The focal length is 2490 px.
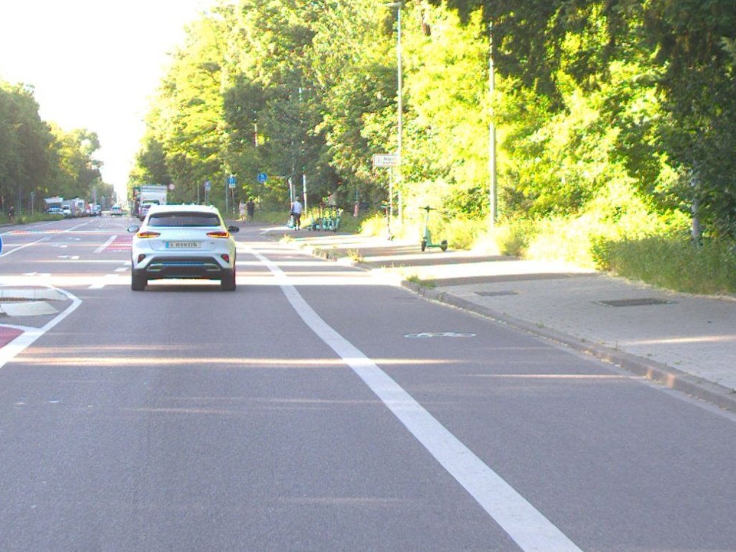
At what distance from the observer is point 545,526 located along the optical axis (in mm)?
11570

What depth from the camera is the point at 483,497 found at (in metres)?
12.7

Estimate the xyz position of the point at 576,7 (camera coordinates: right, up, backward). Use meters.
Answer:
(2.38, 3.03, -28.37)

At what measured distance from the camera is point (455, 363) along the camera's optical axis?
2235 centimetres

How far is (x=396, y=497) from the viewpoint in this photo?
12.7 m

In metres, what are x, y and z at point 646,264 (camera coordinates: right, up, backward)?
(4.61, 0.19, -41.45)

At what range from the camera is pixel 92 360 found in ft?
77.0

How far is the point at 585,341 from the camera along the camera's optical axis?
25789 mm

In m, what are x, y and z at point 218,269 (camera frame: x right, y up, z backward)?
(-2.53, 0.12, -42.07)

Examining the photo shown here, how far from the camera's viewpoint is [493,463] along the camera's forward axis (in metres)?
14.3

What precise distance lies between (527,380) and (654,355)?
6.36 feet

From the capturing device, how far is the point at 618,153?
158ft

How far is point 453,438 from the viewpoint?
15.8m

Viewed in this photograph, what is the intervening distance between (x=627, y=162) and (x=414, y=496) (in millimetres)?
35807
